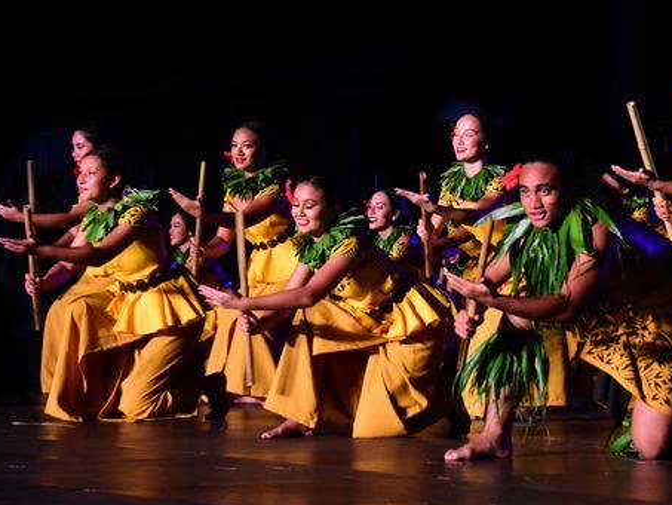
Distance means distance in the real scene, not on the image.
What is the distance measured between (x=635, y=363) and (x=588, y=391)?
4.00 metres

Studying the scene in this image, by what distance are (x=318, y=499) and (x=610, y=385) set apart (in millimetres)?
4261

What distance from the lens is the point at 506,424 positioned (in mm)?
9096

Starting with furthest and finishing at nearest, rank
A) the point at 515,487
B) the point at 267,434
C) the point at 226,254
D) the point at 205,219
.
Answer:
the point at 226,254, the point at 205,219, the point at 267,434, the point at 515,487

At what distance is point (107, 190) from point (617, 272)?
12.4 ft

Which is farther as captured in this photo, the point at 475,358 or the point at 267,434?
the point at 267,434

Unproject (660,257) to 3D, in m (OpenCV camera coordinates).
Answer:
(1.00, 0.02, 8.94)

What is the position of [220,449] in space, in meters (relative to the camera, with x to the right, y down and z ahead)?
(-0.39, 0.67, 9.92)

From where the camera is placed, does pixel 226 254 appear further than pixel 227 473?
Yes

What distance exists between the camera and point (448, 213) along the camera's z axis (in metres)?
11.7

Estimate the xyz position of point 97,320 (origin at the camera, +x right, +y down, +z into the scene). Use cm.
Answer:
(-99, 28, 1213)

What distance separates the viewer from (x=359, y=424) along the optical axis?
1077 cm

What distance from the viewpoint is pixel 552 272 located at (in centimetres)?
875

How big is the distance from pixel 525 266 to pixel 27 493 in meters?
1.94

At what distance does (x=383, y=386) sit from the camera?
35.4 feet

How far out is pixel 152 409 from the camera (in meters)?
12.1

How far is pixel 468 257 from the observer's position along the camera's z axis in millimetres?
12625

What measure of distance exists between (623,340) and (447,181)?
344 cm

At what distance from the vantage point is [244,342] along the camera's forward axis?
11.6 metres

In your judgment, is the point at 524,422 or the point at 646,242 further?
the point at 524,422

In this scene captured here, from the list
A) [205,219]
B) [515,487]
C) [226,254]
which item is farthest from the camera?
[226,254]

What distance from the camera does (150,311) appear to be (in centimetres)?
1211

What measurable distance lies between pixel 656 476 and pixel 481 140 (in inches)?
153
